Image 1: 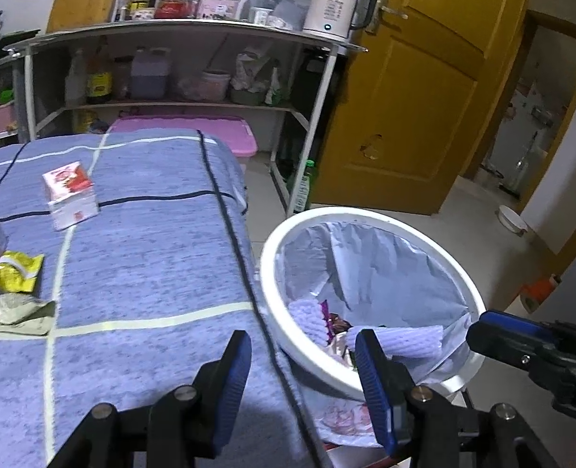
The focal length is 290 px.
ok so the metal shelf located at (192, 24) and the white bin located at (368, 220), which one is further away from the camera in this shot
Ranking the metal shelf located at (192, 24) and the white bin located at (368, 220) by depth, the farther comes out as the metal shelf.
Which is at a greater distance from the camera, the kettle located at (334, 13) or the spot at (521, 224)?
Ranking the kettle located at (334, 13) and the spot at (521, 224) by depth, the farther comes out as the spot at (521, 224).
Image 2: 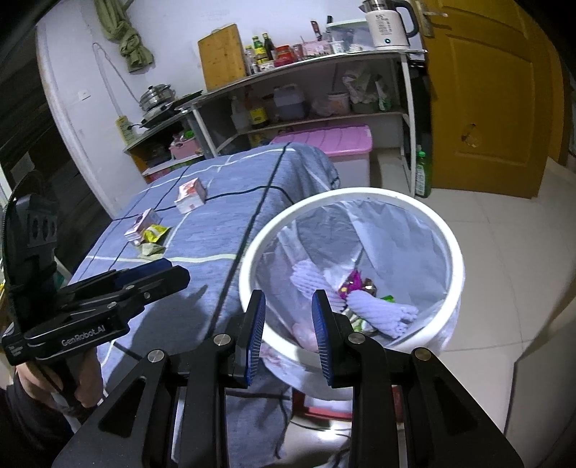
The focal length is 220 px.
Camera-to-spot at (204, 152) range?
The camera is separated from the spot at (204, 152) by 1.093 metres.
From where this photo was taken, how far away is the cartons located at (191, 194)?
Looking through the camera, the cartons located at (191, 194) are about 0.385 metres away.
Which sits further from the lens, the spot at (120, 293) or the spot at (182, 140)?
Comparing how far the spot at (182, 140) and the spot at (120, 293) are from the camera, the farther is the spot at (182, 140).
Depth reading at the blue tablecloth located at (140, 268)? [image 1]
The range from the camera to the blue tablecloth located at (140, 268) is 0.213 metres.
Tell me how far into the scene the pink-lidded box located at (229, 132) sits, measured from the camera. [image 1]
The pink-lidded box located at (229, 132) sits 0.990 metres from the camera.
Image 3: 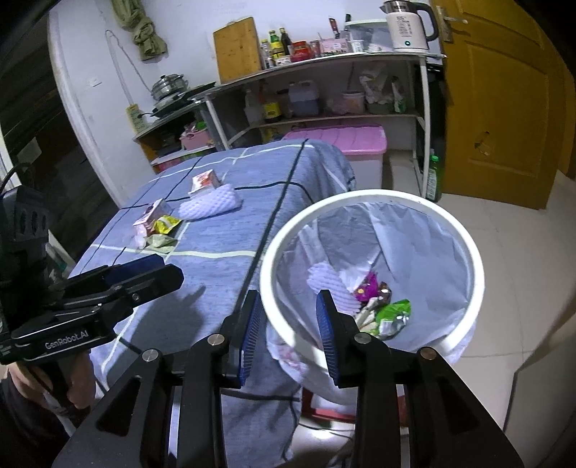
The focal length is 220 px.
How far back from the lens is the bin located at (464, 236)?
From where the picture was taken, the bin located at (464, 236) is about 0.191 metres away.
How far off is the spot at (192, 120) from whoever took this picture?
The estimated depth of the spot at (192, 120) from the camera is 1.152 metres.
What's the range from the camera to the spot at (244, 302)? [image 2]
From where the picture was taken, the spot at (244, 302) is about 0.214 metres away.
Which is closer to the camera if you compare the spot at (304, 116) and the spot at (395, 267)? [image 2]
Of the two, the spot at (304, 116) and the spot at (395, 267), the one nearest the camera is the spot at (395, 267).
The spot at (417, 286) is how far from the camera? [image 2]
The spot at (417, 286) is at a depth of 0.238 metres.
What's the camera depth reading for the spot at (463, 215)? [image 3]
As far as I can tell, the spot at (463, 215) is 0.819 metres from the camera.
